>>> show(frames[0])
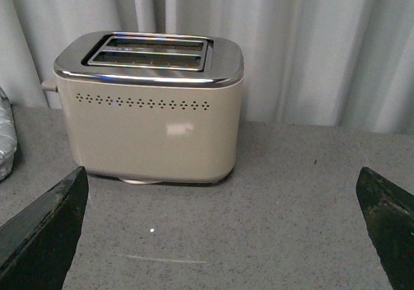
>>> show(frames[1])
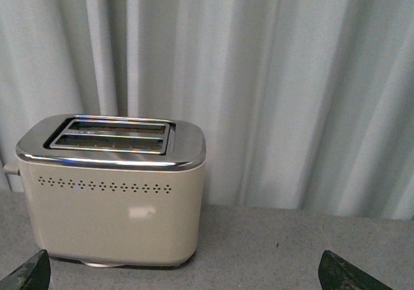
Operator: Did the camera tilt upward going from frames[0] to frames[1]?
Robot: yes
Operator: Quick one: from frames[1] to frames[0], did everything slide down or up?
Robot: up
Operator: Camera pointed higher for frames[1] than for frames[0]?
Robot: yes
